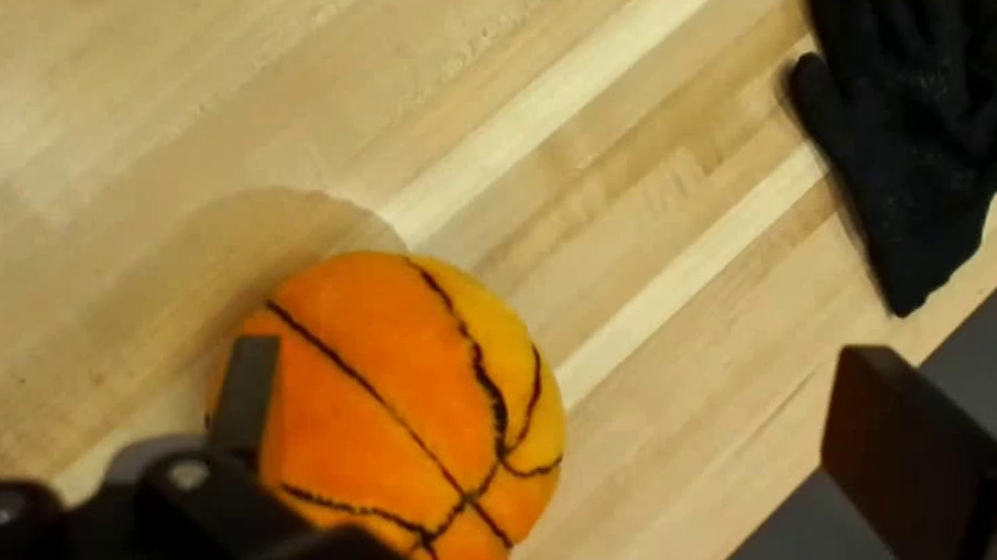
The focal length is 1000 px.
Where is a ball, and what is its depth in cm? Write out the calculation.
Location: (414, 418)
Edges: (243, 324), (556, 481)
Span in the image = √((556 - 243)² + (481 - 324)²) = 350 px
Physical span ≈ 13.0 cm
Depth = focal length × physical span / span in the image = 1000 × 13.0 / 350 = 37.1 cm
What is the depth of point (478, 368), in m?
0.35
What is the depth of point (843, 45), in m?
0.49
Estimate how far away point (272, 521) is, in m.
0.10
